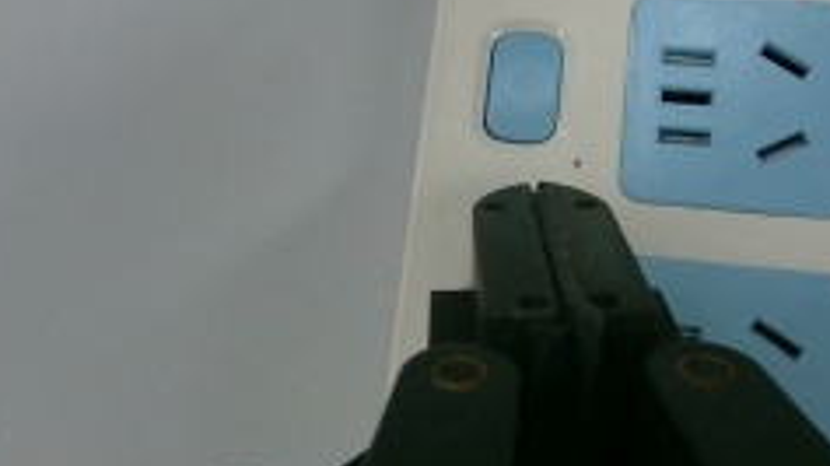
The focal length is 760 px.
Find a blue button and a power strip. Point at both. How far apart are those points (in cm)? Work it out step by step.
Blue button: pixel (520, 106), depth ≈ 12.1 cm
Power strip: pixel (656, 78), depth ≈ 11.9 cm
Gap across the image ≈ 2.2 cm
Depth gap = 12.1 − 11.9 = 0.2 cm
Total distance = √(gap across the image² + depth gap²) = √(2.2² + 0.2²) = 2.2 cm
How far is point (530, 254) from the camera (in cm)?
8.6
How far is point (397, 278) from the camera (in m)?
0.15
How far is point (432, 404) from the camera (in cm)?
6.7
